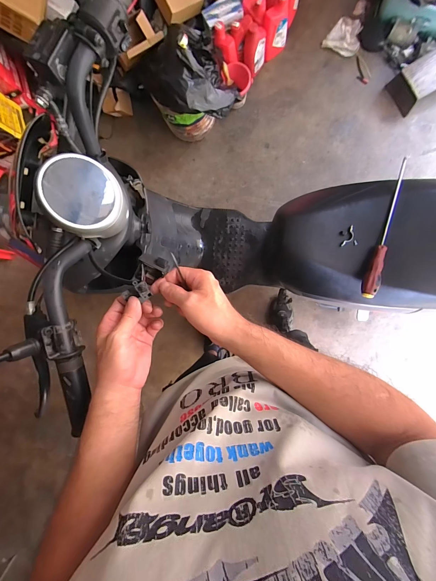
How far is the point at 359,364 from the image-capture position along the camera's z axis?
1.48 meters

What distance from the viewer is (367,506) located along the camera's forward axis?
19.5 cm

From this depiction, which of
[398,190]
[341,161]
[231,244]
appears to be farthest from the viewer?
[341,161]

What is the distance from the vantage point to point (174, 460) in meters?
0.25

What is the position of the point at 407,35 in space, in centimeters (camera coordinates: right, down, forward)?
(97.3, -131.2, 134.2)

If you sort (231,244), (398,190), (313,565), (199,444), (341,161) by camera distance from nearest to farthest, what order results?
(313,565), (199,444), (398,190), (231,244), (341,161)

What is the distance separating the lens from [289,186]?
4.692 feet

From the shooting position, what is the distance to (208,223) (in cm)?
114.9

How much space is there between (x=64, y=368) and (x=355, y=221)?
2.079 ft

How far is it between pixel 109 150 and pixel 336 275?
1.50 m

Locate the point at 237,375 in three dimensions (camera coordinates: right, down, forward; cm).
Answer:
(2.8, 12.1, 37.0)

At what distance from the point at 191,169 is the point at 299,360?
141.9cm

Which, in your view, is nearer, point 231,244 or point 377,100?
point 231,244

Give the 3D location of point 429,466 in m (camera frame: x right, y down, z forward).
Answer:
(0.192, 0.159, 0.237)

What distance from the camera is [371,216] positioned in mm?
592

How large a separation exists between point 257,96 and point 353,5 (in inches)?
27.09

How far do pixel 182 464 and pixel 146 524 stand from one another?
5.2cm

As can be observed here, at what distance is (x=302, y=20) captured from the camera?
1399mm

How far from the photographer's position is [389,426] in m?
0.29

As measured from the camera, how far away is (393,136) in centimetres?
144.3

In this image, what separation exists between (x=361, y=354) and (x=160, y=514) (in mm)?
1530

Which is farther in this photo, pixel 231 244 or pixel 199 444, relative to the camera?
pixel 231 244

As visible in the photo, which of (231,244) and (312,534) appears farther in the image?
(231,244)
